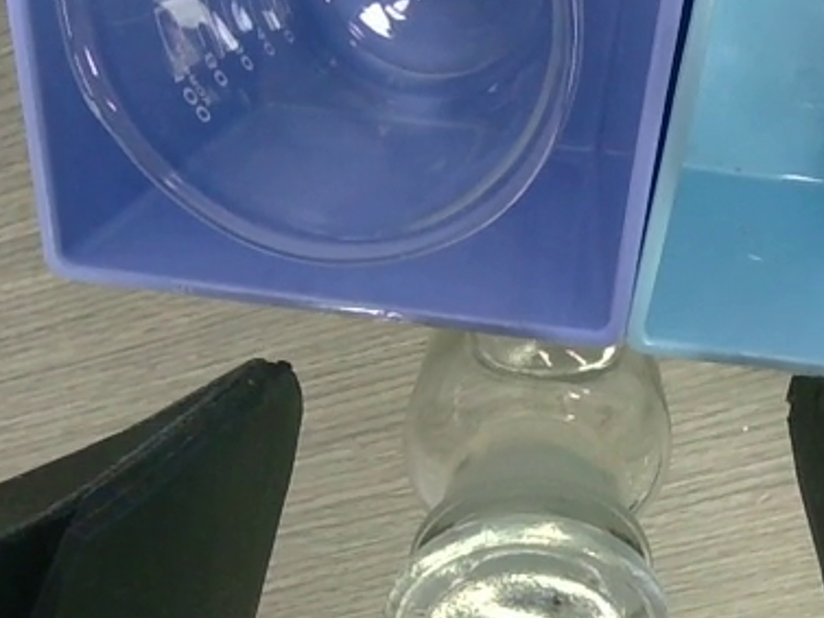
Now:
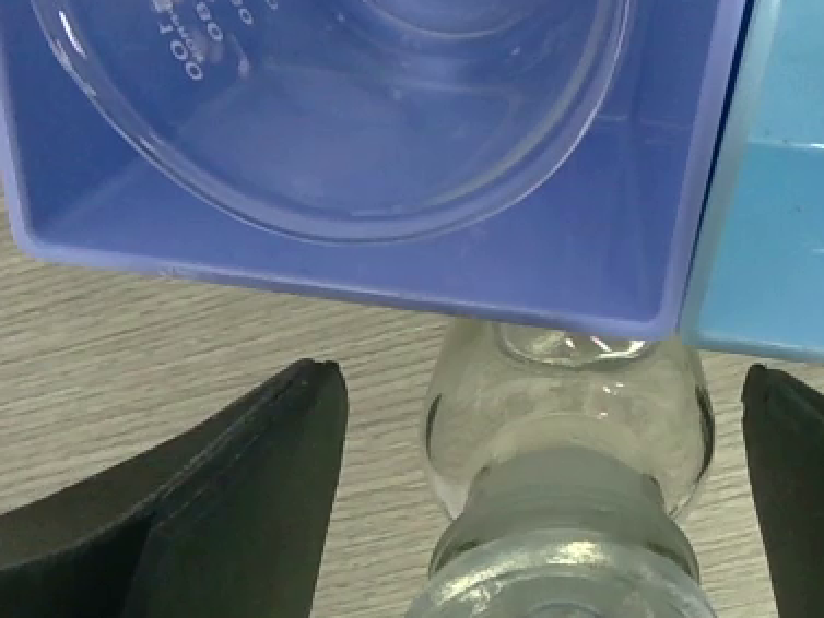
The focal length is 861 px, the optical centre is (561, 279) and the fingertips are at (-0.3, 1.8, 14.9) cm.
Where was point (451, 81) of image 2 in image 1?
[431, 117]
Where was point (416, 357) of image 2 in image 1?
[401, 370]
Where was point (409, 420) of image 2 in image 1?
[395, 429]
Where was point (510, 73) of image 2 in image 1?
[486, 109]
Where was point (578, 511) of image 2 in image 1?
[543, 499]
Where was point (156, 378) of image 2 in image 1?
[156, 392]
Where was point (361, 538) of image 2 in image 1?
[350, 543]
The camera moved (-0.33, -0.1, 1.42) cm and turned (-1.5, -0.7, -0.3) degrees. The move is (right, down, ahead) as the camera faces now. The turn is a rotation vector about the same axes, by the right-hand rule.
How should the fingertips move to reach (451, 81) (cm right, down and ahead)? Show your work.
Match in image 1: (431, 117)
Lens distortion: small
Corrected for the turn = (431, 117) rotated by (1.5, 0.7, 0.3) degrees = (442, 93)
Disparity in y = 93 - 81 = 12 px
Pixels from centre = 93 - 279 = -186 px
Depth = (focal length * move down - pixels from centre * move ahead) / disparity = (861 * (-0.1) - (-186) * 1.42) / 12 = (-86.1 - (-264.12)) / 12 = 178.02 / 12 = 14.8 cm
Right of the camera = (x - centre x) * depth / focal length = (451 - 561) * 14.8 / 861 = -1.9 cm
Down from the camera = (y - centre y) * depth / focal length = (81 - 279) * 14.8 / 861 = -3.4 cm
From the fingertips = (right, down, depth) - fingertips = (-1.9, -3.4, 14.8) - (-0.3, 1.8, 14.9) = (-1.6, -5.2, -0.1) cm
If I closed now, would that point be between the fingertips? no
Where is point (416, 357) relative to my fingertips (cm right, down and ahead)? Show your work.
Match in image 1: (401, 370)
Lens distortion: small, but the parallax is too slight for a reliable depth
Estimated depth ≈ 18.6 cm
Right of the camera = (x - centre x) * depth / focal length = (416 - 561) * 18.6 / 861 = -3.1 cm
Down from the camera = (y - centre y) * depth / focal length = (357 - 279) * 18.6 / 861 = 1.7 cm
From the fingertips = (right, down, depth) - fingertips = (-3.1, 1.7, 18.6) - (-0.3, 1.8, 14.9) = (-2.8, -0.1, 3.7) cm
If I closed now, would that point be between the fingertips? no
